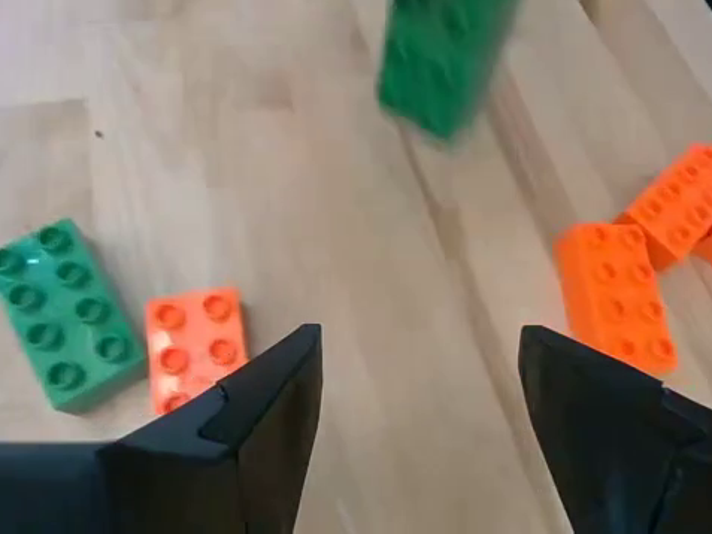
- If this image were projected onto a thin translucent screen, which side of the orange brick at (191,319) would the green block at (82,346) seem to be on, left or right, to someone standing behind the screen?
- right
- To tow the orange brick at (191,319) over to the green block at (82,346), which way should the robot drag it, left or right?
- left
